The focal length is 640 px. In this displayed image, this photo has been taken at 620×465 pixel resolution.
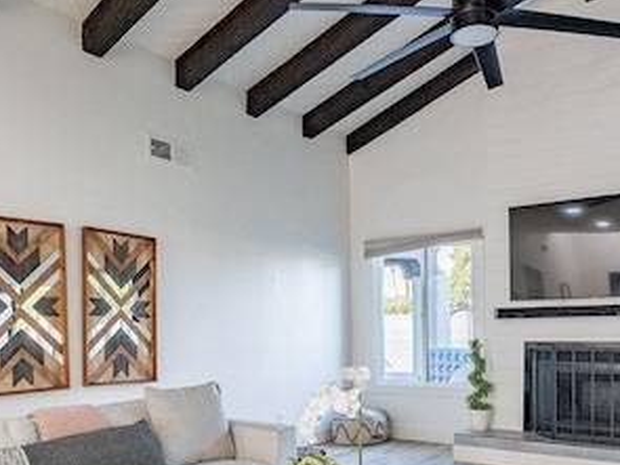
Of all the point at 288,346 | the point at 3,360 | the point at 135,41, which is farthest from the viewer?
the point at 288,346

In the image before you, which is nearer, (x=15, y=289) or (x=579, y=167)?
(x=15, y=289)

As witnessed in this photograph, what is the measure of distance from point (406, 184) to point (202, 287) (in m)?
2.50

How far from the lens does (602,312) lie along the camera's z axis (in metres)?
5.01

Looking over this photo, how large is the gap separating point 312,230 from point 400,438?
2310 mm

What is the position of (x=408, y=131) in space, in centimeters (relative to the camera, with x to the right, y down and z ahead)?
(103, -101, 667)

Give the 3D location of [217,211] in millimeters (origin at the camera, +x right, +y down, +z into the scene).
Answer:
(-756, -154, 5462)

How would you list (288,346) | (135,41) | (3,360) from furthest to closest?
(288,346), (135,41), (3,360)

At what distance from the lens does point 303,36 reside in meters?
5.31

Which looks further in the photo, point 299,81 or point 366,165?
point 366,165

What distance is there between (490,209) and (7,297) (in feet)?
12.9

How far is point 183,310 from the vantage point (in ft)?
16.7

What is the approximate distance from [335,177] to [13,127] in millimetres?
3380

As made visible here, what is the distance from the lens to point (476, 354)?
566 centimetres

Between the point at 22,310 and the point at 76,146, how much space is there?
1.17 m

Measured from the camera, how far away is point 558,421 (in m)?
5.07

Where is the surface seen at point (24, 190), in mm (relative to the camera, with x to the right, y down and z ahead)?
(-1774, -242, 4200)

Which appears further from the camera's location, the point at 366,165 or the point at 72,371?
the point at 366,165

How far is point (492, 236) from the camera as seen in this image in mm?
5722

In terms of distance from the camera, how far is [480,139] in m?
6.19

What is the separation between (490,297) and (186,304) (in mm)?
2673

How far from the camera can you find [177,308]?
503 cm

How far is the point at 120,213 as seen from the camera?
474 centimetres
